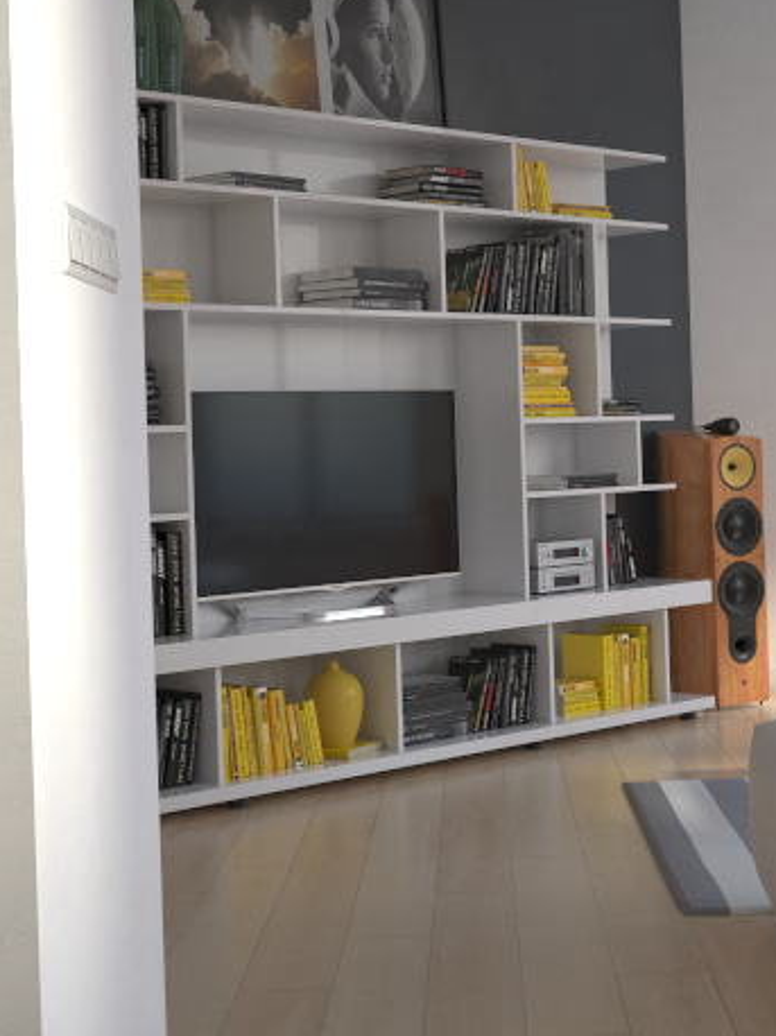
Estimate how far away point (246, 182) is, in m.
6.090
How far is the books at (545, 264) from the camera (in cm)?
712.3
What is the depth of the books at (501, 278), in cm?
682.4
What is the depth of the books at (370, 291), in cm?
648.8
